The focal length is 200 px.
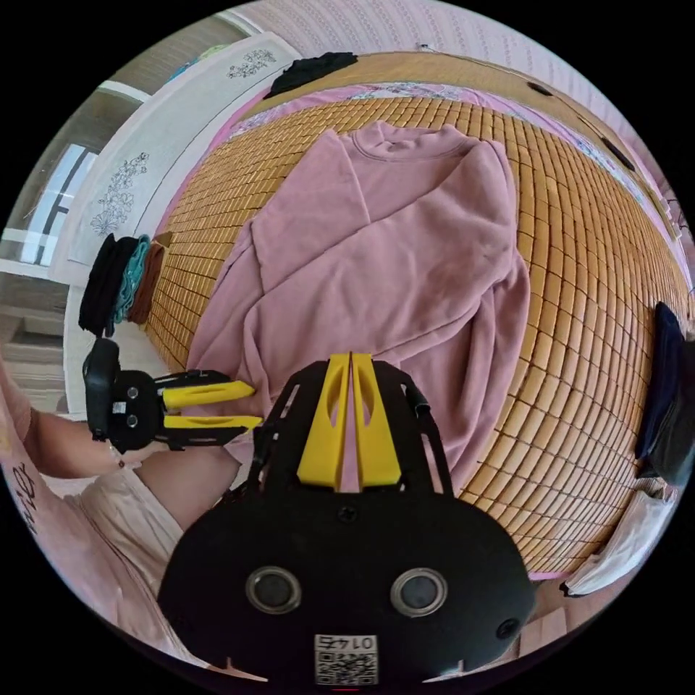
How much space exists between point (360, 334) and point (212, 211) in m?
0.57

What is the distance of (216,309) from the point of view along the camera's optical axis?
325 millimetres

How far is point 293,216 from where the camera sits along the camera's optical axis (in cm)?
28.1

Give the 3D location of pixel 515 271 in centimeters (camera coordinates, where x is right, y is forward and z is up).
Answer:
(20.1, 18.6, 10.2)

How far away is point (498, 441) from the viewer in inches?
7.57

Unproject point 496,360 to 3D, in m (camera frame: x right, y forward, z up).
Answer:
(0.162, 0.191, -0.006)

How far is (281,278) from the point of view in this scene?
0.891ft

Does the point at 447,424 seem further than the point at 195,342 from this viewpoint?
No

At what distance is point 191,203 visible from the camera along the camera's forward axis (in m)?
0.48

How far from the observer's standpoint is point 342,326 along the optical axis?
0.23 meters

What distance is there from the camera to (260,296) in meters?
0.28

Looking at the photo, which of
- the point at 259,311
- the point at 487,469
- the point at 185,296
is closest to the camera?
the point at 487,469

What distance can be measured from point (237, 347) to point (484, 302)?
34.9cm

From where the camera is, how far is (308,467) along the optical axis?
0.201 ft

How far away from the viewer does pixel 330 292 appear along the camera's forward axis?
0.774 feet

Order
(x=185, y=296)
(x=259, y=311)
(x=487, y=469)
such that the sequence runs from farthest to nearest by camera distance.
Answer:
(x=185, y=296) > (x=259, y=311) > (x=487, y=469)

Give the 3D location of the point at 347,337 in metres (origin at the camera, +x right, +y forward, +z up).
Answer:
(-0.002, 0.232, 0.020)

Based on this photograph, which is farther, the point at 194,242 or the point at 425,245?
the point at 194,242

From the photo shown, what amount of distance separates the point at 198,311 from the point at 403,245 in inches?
16.74

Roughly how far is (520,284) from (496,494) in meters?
0.26

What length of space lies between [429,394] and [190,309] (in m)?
0.52

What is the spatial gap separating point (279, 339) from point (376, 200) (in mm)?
250

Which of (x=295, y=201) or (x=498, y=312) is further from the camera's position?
(x=295, y=201)
